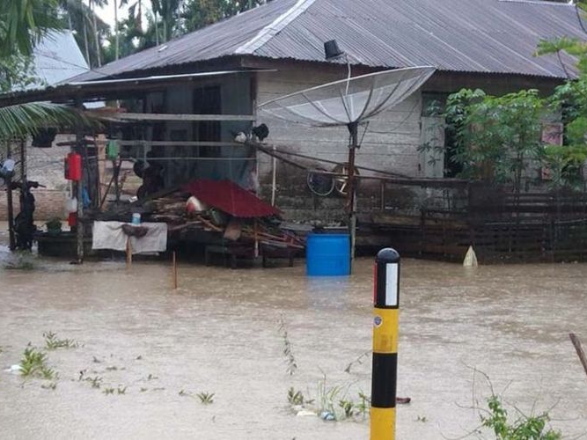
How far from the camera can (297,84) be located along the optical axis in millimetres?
18219

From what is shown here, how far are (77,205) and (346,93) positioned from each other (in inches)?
197

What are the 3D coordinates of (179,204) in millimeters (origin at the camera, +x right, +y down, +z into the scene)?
(-1976, -266, 17029)

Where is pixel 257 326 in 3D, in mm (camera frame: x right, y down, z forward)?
(-376, 1115, 10272)

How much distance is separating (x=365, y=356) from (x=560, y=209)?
10924 mm

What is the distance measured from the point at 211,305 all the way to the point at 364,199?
7776 millimetres

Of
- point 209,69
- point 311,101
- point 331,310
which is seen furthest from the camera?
point 209,69

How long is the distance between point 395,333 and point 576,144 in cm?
976

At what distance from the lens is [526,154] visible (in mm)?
18659

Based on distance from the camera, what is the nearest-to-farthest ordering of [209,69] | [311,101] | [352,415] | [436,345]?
[352,415], [436,345], [311,101], [209,69]

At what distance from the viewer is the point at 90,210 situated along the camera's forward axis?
17724mm

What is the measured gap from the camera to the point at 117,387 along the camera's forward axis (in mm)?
7280

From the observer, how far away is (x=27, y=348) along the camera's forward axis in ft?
28.4

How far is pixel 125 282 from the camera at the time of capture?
14.1m

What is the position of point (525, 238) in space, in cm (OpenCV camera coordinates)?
(428, 35, 1808)

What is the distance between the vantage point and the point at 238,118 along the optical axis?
16389 millimetres

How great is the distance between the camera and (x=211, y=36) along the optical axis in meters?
21.4

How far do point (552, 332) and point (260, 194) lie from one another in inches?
339

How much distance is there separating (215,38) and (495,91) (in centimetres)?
591

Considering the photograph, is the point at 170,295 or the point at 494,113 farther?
the point at 494,113

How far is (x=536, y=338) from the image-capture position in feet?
32.2

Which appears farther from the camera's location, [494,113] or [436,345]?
[494,113]

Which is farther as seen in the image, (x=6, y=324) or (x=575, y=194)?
(x=575, y=194)
